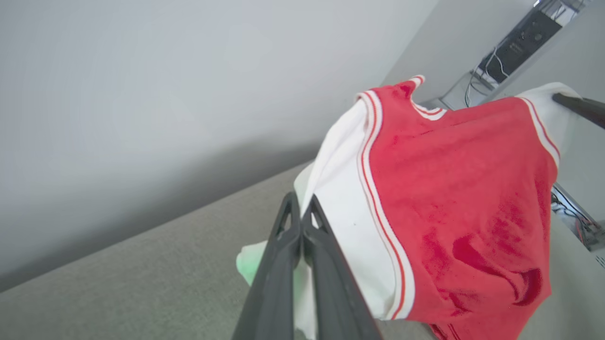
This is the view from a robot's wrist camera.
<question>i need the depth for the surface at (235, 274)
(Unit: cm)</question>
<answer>Estimated at 19.7 cm.</answer>
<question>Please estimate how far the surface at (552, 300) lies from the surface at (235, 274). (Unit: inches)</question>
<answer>Roughly 19.7 in in a straight line.</answer>
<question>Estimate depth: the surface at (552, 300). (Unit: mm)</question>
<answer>Approximately 346 mm.</answer>
